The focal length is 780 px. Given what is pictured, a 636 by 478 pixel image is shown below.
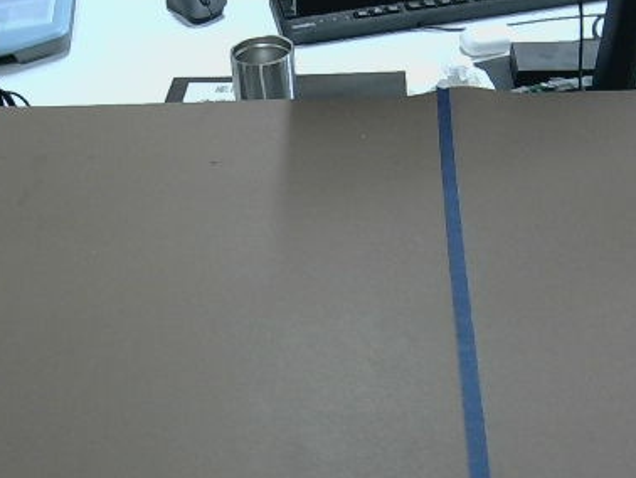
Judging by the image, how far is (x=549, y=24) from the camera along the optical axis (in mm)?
926

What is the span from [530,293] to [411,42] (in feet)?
1.701

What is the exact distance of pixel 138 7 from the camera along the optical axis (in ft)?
3.287

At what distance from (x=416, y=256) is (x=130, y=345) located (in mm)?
186

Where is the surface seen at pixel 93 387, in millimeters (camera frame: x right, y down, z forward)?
(-125, 83, 425)

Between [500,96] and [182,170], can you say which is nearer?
[182,170]

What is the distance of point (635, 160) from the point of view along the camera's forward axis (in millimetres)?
565

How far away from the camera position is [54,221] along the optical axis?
1.743 feet

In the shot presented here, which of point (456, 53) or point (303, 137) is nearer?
point (303, 137)

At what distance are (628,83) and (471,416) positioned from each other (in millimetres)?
442

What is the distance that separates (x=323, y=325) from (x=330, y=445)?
8.0 cm

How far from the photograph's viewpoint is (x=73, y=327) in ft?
1.505

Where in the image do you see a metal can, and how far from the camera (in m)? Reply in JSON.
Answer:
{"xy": [263, 64], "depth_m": 0.668}

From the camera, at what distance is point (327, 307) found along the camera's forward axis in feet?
1.533

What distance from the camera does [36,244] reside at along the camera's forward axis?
1.686 feet

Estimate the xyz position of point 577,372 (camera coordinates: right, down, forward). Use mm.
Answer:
(138, 72, 429)

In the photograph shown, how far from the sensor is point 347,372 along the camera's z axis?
1.413ft
